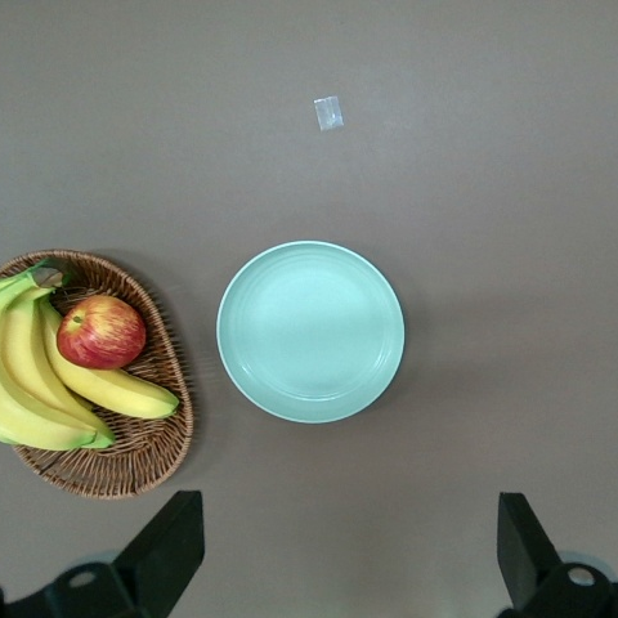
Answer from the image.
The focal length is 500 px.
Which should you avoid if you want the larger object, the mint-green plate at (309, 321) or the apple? the apple
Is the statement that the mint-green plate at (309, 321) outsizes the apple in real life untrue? no
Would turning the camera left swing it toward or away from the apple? toward
